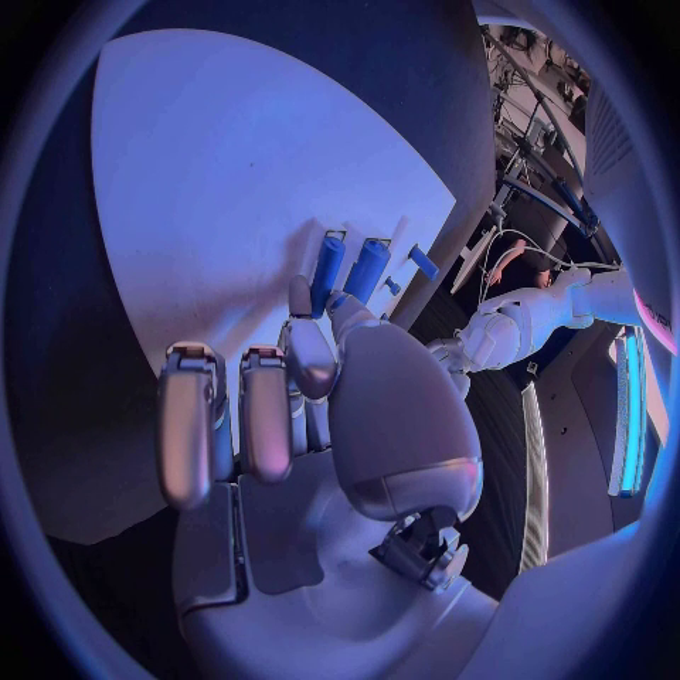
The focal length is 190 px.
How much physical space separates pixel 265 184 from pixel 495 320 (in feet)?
1.302

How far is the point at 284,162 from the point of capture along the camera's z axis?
7.5 cm

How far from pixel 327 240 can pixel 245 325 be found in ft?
0.241

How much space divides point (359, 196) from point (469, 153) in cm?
22.7

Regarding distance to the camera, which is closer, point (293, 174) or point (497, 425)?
point (293, 174)

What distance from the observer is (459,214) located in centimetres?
31.2

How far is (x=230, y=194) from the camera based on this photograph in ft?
0.226

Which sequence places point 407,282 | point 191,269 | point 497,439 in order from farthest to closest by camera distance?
point 497,439 → point 407,282 → point 191,269

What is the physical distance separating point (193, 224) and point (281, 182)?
0.045 m

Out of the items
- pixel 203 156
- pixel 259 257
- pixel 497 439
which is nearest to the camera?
pixel 203 156

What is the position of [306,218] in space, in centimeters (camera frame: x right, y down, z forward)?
(-1.7, -5.8, 10.6)

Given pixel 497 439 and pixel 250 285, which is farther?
pixel 497 439

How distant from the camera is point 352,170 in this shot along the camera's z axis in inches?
4.02

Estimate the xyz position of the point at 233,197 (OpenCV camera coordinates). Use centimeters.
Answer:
(-4.6, -5.1, 7.1)

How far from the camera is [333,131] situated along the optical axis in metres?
0.078

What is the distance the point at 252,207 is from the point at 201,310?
0.180 ft

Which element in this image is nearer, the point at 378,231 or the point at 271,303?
the point at 271,303

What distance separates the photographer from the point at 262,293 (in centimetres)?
12.1

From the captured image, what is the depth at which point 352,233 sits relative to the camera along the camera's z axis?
123 mm

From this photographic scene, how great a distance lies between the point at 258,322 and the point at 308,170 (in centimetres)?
8.9

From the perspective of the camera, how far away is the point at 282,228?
0.100 meters

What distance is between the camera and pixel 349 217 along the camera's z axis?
12.8 centimetres

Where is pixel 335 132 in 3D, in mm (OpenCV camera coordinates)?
(0, -88, 79)
